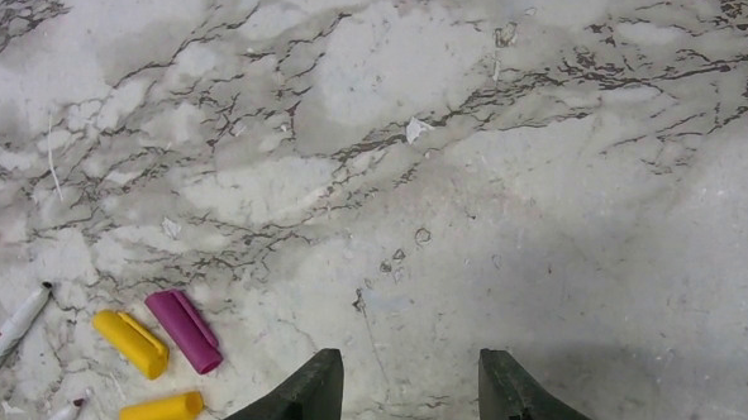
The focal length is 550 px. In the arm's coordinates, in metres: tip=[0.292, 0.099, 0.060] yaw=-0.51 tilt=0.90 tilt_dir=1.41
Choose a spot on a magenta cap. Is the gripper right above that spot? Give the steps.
Magenta cap: at (170, 306)
Where the gripper would land: (469, 337)
Offset right in the image: about -0.132 m
Offset up in the image: about 0.009 m
Image right, in the arm's axes = (cos(yaw), sin(yaw)) = (cos(-0.51), sin(-0.51)) = (0.873, -0.488)
Image up, in the arm's axes = (-sin(yaw), cos(yaw)) = (0.488, 0.873)
Move = offset right * image right + offset up * image up = -0.132 * (0.873, -0.488) + 0.009 * (0.488, 0.873) = (-0.111, 0.072) m
New position = tip + move = (0.292, 0.099) + (-0.111, 0.072) = (0.181, 0.171) m
Length of the move = sqrt((-0.111)^2 + 0.072^2) = 0.132 m
Lined up (within 0.02 m)? 0.132 >= 0.02, so no
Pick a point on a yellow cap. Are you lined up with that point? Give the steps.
Yellow cap: at (139, 345)
Where the gripper would land: (469, 337)
Offset right in the image: about -0.153 m
Offset up in the image: about -0.010 m
Image right, in the arm's axes = (cos(yaw), sin(yaw)) = (cos(-0.51), sin(-0.51)) = (0.873, -0.488)
Image up, in the arm's axes = (-sin(yaw), cos(yaw)) = (0.488, 0.873)
Move = offset right * image right + offset up * image up = -0.153 * (0.873, -0.488) + (-0.010) * (0.488, 0.873) = (-0.138, 0.066) m
New position = tip + move = (0.292, 0.099) + (-0.138, 0.066) = (0.154, 0.165) m
Length of the move = sqrt((-0.138)^2 + 0.066^2) = 0.153 m
Lined up (within 0.02 m)? 0.153 >= 0.02, so no
